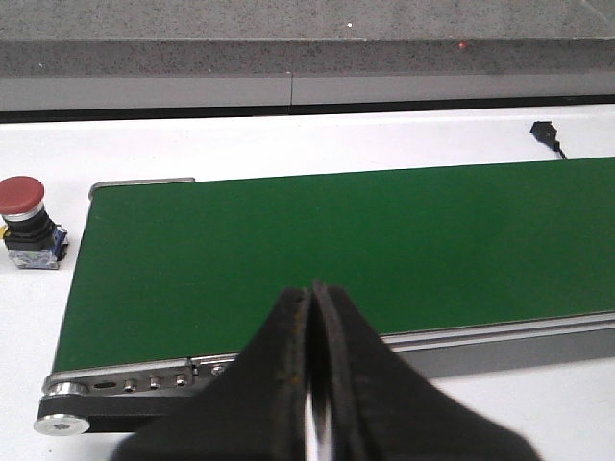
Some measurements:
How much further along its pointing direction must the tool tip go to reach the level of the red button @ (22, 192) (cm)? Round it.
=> 24 cm.
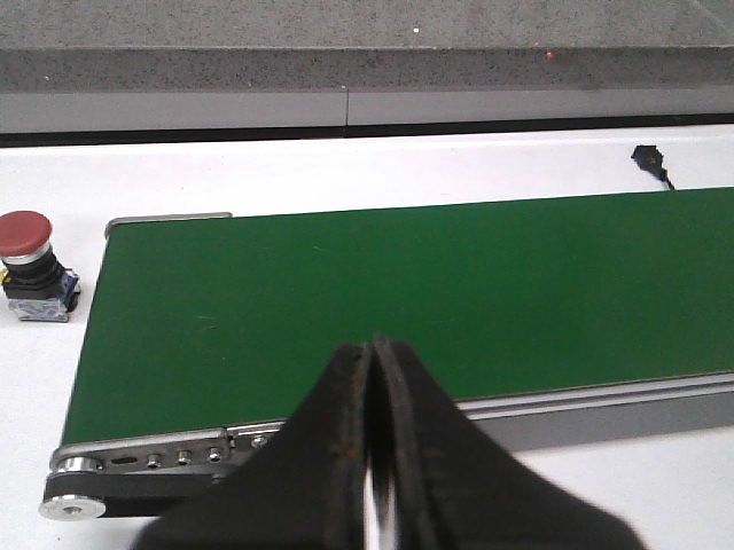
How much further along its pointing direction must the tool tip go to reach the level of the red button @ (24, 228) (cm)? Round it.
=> 24 cm.
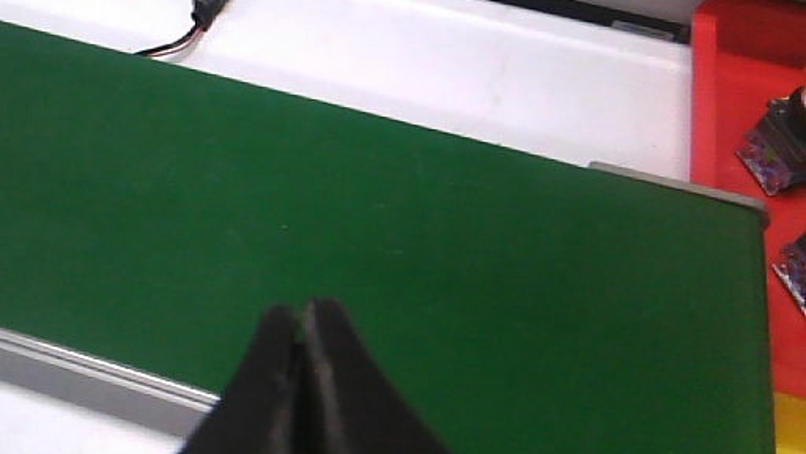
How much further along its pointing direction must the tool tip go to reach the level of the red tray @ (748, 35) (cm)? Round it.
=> 36 cm.
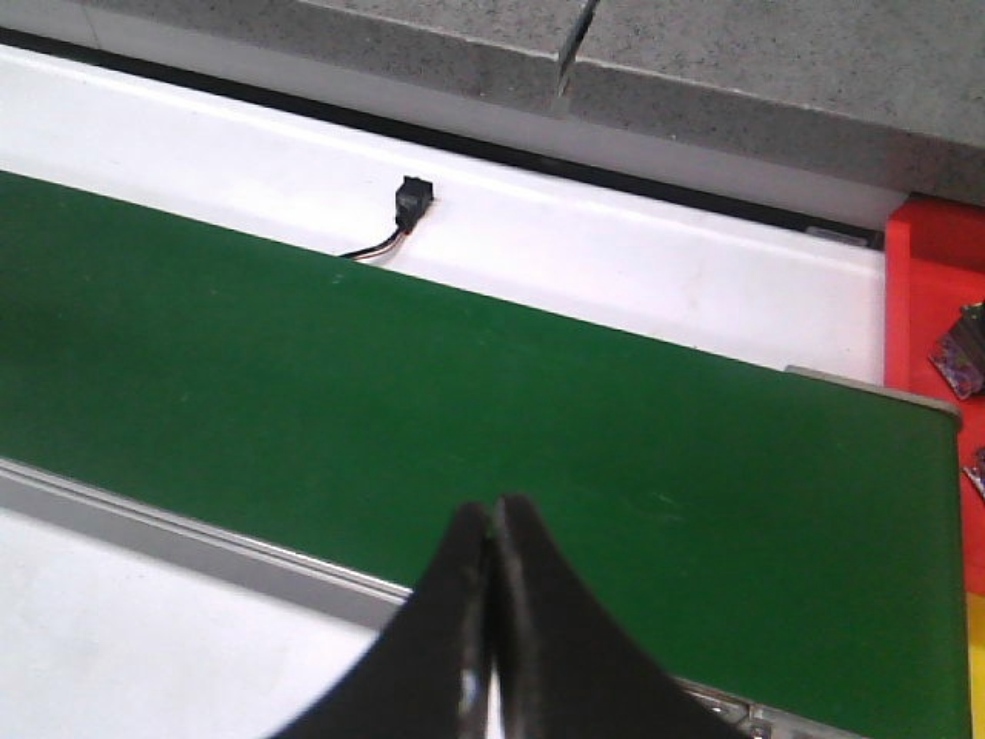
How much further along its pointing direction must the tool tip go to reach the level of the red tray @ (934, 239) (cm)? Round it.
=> 36 cm.
